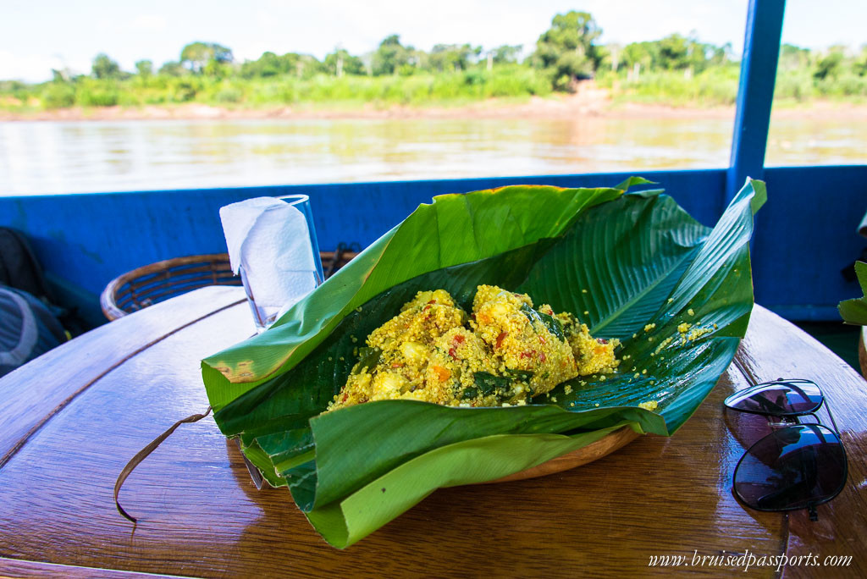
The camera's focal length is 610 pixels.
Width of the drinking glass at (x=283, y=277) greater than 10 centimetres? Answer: no
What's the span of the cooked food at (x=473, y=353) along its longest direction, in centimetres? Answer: approximately 17.4 centimetres
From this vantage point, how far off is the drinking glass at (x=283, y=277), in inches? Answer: approximately 22.4 inches
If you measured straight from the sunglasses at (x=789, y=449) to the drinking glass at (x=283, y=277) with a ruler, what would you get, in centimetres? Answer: approximately 42.5 centimetres
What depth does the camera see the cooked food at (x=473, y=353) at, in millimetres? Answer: approximately 400 millimetres
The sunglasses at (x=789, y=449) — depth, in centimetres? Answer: approximately 37.7 centimetres
